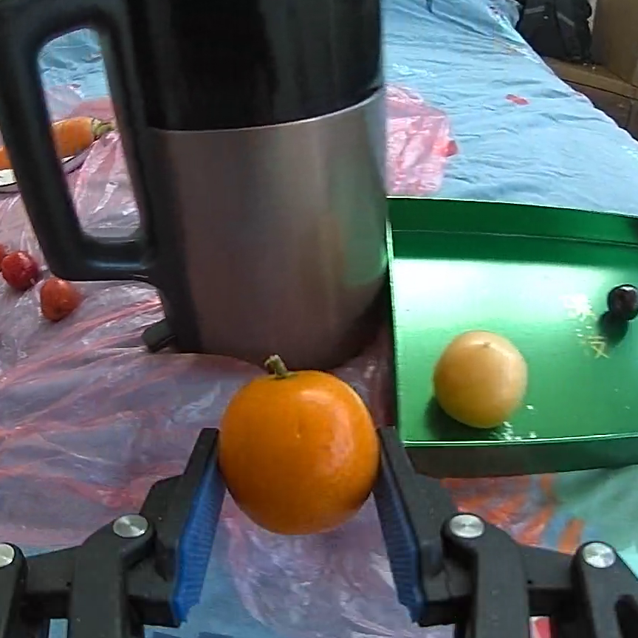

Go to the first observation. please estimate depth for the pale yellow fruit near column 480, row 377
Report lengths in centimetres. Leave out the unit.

21.3

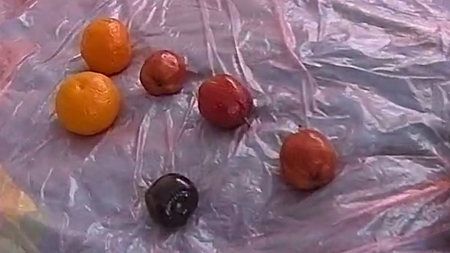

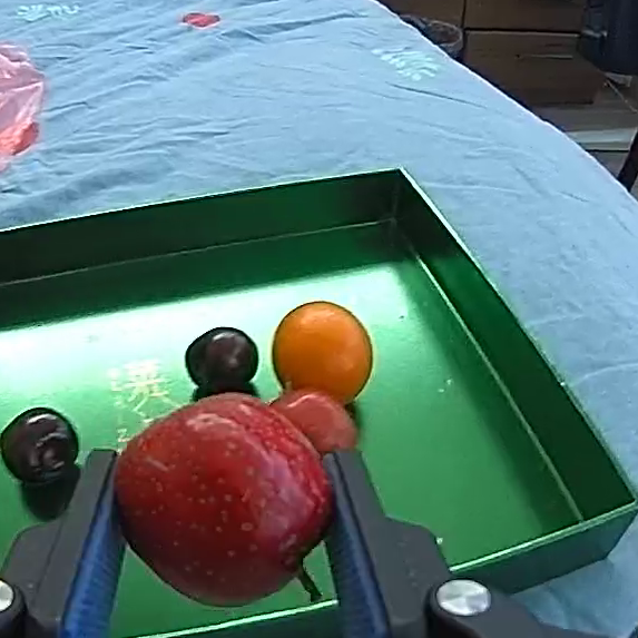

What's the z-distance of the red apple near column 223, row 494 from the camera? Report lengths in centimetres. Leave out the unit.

9.8

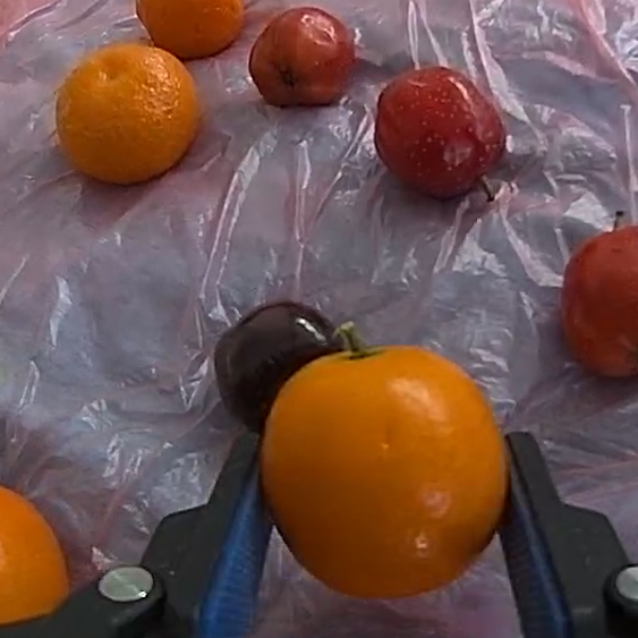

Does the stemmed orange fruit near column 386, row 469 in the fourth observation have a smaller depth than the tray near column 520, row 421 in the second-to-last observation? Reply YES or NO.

YES

